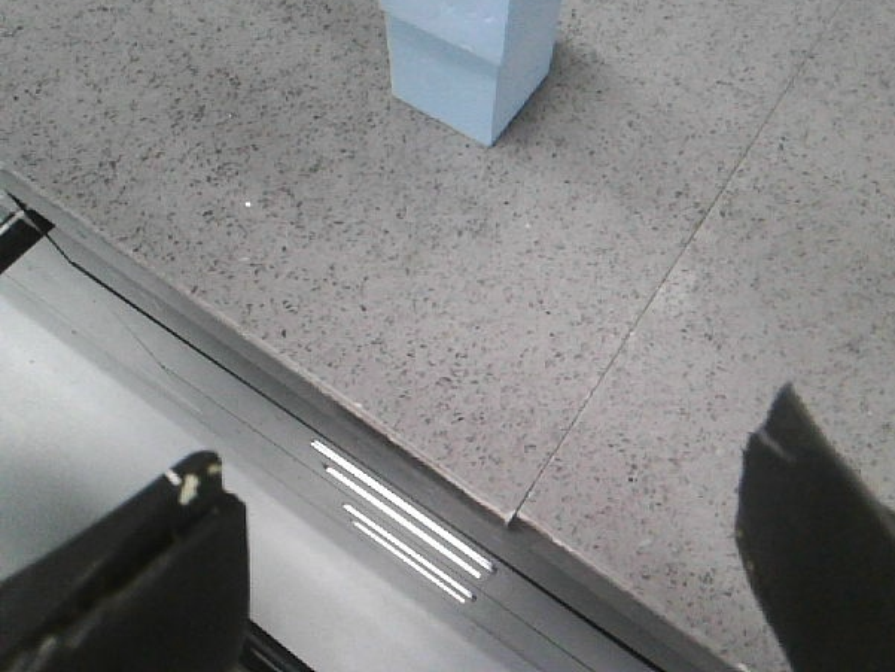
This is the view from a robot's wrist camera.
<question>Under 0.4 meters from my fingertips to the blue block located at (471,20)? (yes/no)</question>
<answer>yes</answer>
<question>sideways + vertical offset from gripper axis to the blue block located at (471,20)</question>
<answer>0.005 meters to the left and 0.071 meters up</answer>
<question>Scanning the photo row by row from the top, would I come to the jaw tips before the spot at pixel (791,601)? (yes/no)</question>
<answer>yes</answer>
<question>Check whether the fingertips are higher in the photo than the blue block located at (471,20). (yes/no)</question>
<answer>no</answer>
